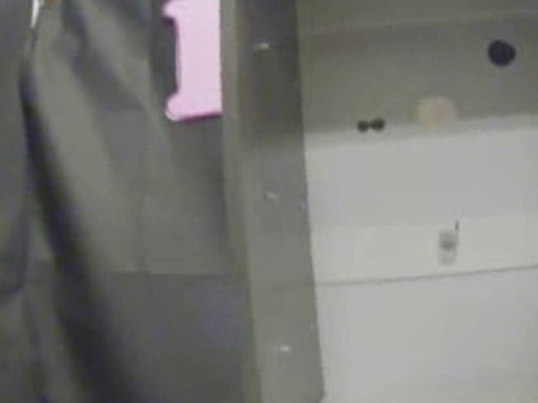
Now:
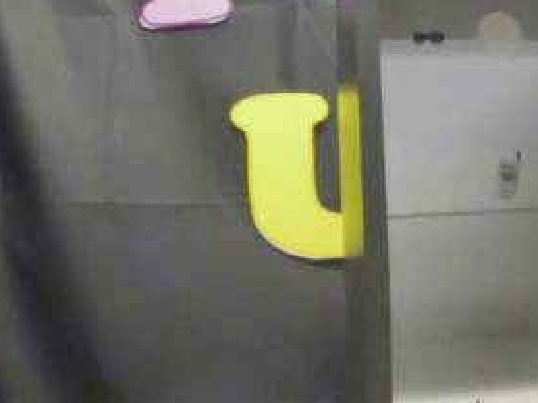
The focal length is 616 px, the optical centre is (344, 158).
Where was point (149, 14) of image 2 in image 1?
[173, 107]
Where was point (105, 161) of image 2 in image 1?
[151, 240]
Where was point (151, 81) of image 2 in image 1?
[175, 167]
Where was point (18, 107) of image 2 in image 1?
[71, 194]
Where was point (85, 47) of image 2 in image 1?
[120, 138]
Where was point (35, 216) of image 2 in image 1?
[91, 292]
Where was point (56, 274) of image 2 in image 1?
[111, 343]
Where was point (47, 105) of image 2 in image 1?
[97, 191]
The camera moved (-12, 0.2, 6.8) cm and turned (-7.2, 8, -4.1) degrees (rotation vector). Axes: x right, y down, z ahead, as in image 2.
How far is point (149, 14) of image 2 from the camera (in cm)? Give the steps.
Same point in image 1: (173, 107)
Lens distortion: too large to triangulate
Depth ≈ 112.5 cm
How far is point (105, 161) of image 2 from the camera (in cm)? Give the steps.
Same point in image 1: (151, 240)
Lens distortion: too large to triangulate
Depth ≈ 105.8 cm
